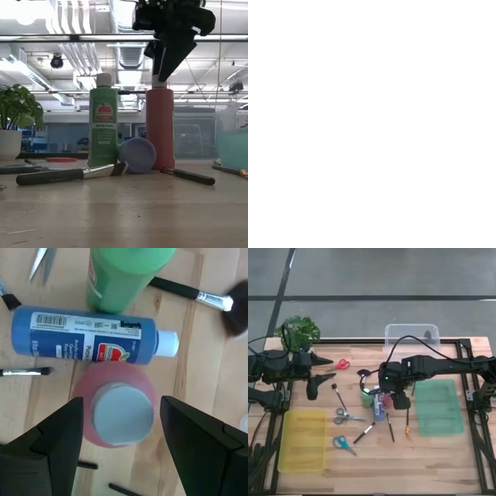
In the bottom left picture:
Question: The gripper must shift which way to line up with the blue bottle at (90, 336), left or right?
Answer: left

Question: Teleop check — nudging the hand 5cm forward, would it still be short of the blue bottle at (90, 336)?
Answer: yes

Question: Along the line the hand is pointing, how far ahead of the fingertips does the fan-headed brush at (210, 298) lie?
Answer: approximately 18.0cm

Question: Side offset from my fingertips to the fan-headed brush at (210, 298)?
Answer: right by 11.3cm

